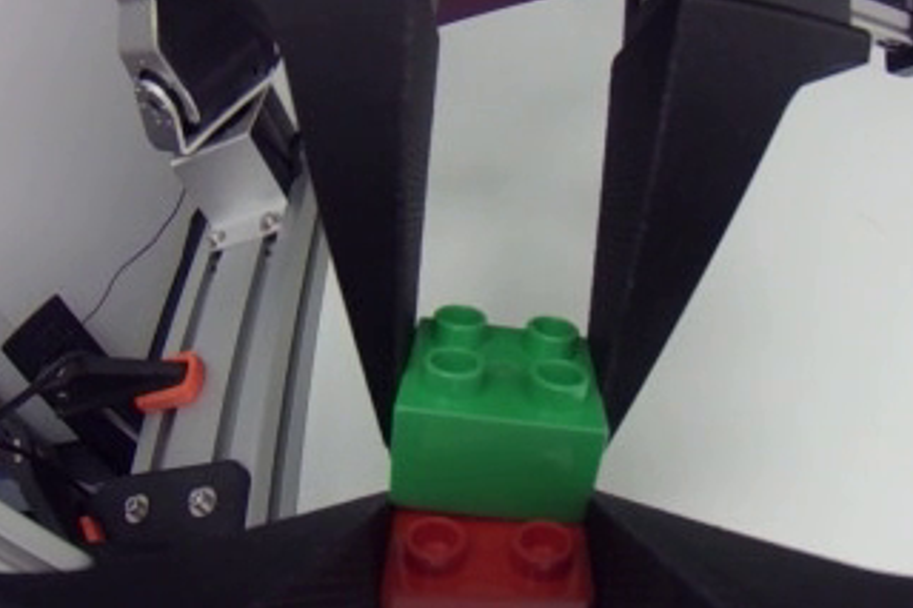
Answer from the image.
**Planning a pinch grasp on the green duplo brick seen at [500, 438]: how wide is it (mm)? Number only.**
30

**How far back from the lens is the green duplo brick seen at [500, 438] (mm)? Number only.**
93

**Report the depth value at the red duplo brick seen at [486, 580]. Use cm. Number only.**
9.3

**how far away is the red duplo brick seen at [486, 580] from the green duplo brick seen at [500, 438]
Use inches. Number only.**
0.9

